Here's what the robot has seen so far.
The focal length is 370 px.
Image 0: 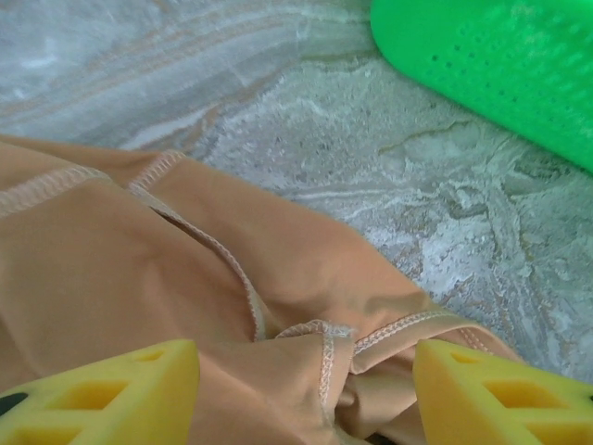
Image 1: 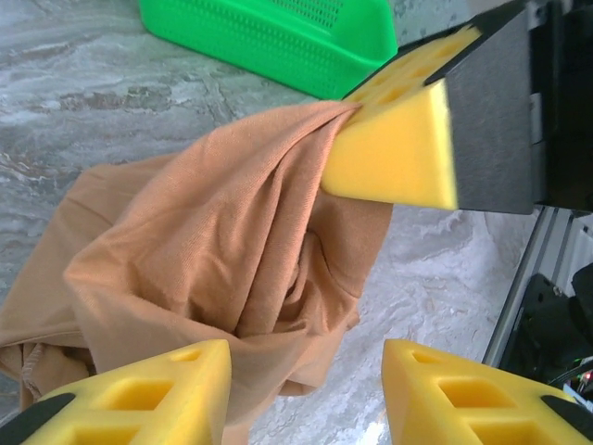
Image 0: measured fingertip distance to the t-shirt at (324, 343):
4.3 cm
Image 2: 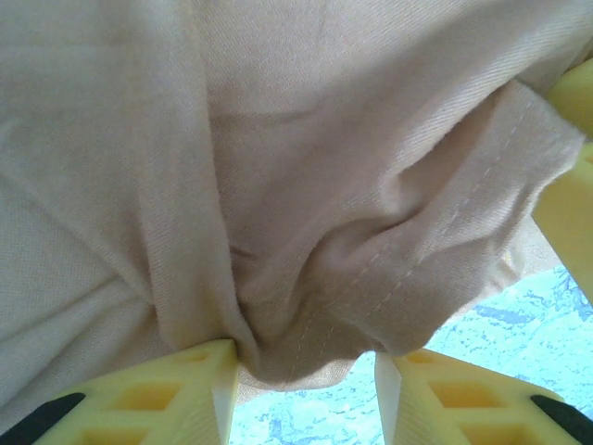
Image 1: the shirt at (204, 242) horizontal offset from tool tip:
Left 3.0 cm
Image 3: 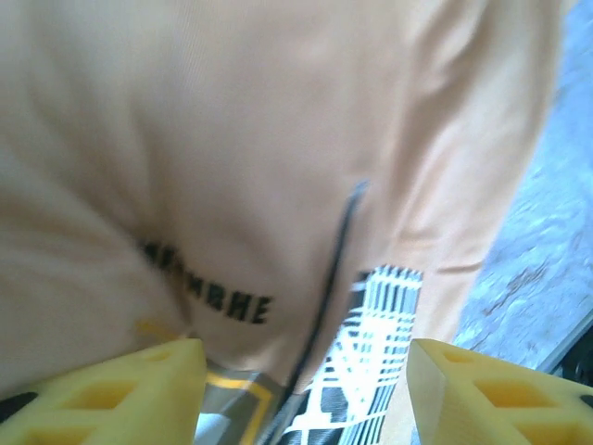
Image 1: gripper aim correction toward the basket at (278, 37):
Left 3.5 cm / up 8.6 cm
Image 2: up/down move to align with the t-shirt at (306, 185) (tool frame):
Up 4.4 cm
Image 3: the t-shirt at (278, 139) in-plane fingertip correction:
Left 0.9 cm / up 4.6 cm
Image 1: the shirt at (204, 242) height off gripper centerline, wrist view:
Up 2.0 cm
